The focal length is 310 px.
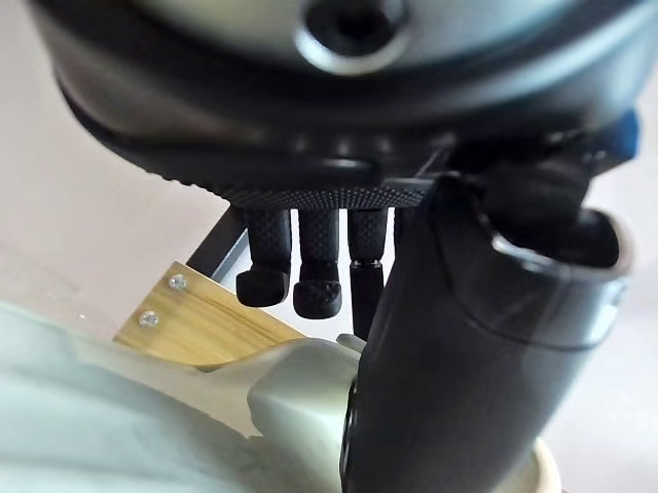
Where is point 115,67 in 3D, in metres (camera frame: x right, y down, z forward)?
(-0.031, -0.027, 0.042)

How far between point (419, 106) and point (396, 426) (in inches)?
2.05

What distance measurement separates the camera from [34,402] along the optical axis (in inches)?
4.35

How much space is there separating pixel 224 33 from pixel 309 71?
0.012 metres

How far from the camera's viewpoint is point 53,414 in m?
0.108

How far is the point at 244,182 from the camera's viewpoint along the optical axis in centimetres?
6.6

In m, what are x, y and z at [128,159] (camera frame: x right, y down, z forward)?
(-0.045, -0.022, 0.065)

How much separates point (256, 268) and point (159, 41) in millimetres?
91

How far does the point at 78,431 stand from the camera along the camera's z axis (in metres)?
0.105

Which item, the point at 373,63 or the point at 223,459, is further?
the point at 223,459

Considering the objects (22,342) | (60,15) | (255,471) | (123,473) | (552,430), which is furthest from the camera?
(552,430)

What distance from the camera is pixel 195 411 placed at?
4.75 inches

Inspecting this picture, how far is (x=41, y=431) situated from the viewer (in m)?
0.100

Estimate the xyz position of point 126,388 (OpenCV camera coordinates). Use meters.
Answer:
(-0.080, 0.048, 0.114)

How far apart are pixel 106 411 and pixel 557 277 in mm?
141

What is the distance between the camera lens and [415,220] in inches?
2.04

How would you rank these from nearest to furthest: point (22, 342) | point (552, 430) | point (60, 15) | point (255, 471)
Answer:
point (60, 15), point (255, 471), point (22, 342), point (552, 430)

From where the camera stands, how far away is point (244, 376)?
13.3 cm

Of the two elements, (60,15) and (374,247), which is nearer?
(60,15)

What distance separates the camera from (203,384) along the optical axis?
5.00 inches

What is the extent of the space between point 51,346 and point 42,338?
0.011 m
